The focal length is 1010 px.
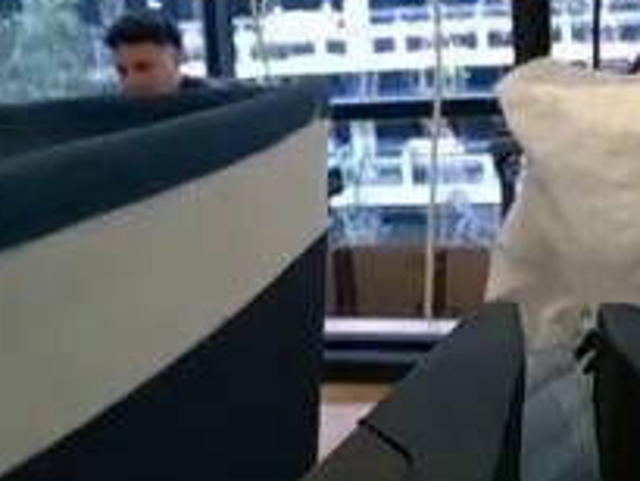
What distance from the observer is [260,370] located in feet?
0.63

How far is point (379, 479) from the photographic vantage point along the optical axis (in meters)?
0.07

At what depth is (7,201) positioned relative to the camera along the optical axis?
0.366 feet

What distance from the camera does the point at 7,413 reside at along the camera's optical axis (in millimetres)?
119

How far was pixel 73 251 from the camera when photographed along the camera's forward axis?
0.12 meters

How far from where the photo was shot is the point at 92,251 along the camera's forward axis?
0.423 ft

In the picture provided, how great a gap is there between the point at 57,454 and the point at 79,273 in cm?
2.3

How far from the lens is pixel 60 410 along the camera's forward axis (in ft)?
0.42

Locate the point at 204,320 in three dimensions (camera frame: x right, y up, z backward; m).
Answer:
(-0.018, -0.012, -0.165)

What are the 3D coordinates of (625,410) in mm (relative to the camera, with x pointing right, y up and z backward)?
(23, -13, -75)

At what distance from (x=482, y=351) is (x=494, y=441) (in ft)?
0.05

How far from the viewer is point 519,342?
3.71 inches

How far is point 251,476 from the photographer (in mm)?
197

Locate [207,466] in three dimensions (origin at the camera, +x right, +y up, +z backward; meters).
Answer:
(-0.018, -0.038, -0.176)
